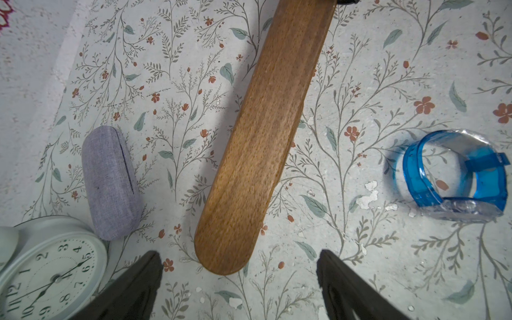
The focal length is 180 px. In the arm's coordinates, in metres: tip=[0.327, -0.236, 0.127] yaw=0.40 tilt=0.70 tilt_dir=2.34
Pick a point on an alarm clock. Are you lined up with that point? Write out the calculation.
Alarm clock: at (52, 272)
Going straight down, the gripper lands at: (274, 223)
Error right in the picture ≈ -0.227 m
Error up in the picture ≈ -0.047 m
Picture right, in the arm's axes = (cos(yaw), sin(yaw)) = (cos(0.40), sin(0.40)) = (0.921, 0.389)
Picture up, in the arm's axes = (-sin(yaw), cos(yaw)) = (-0.389, 0.921)
Move = error right * picture right + error up * picture up = -0.227 * (0.921, 0.389) + (-0.047) * (-0.389, 0.921) = (-0.191, -0.132) m
Goal = tip + move = (0.327, -0.236) + (-0.191, -0.132) = (0.136, -0.368) m
Distance to move = sqrt((-0.191)^2 + (-0.132)^2) = 0.232 m
Lined up (within 0.02 m)? 0.232 >= 0.02, so no
